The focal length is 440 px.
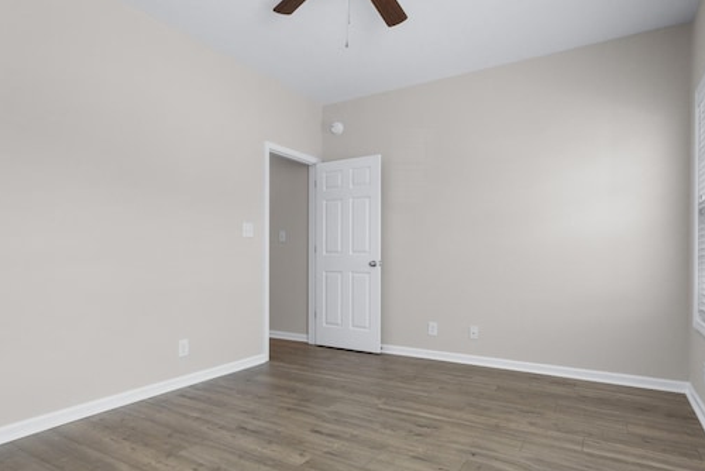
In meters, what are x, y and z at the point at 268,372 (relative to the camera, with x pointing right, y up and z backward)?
(-0.73, -1.21, -3.82)

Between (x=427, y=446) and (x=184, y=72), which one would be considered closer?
(x=427, y=446)

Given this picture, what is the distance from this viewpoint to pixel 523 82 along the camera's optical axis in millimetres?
4004

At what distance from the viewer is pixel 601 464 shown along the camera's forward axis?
85.9 inches

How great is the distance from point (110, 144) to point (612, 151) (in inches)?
150

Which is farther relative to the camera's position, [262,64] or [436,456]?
[262,64]

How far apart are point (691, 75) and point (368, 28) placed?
2.44 meters

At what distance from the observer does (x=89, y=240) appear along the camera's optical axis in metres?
2.83

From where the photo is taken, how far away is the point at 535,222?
3912 millimetres

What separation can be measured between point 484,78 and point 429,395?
2.92m

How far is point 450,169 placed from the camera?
4.36 m

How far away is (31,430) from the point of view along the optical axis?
2.49 m

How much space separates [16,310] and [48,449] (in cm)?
78

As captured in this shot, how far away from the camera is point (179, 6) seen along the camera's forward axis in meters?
3.14

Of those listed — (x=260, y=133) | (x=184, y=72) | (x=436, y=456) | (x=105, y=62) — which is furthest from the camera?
(x=260, y=133)

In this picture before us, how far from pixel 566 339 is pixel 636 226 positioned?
3.52 feet

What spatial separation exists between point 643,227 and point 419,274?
195cm

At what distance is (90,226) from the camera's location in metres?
2.85

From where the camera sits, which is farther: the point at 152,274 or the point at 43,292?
the point at 152,274

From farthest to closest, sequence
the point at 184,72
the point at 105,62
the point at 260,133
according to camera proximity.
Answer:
the point at 260,133 → the point at 184,72 → the point at 105,62

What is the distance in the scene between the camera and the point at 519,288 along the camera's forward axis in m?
3.96

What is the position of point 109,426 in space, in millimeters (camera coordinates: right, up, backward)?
(-1463, -1150, -2611)

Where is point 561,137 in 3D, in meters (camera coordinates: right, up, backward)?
(1.80, 0.84, -3.82)
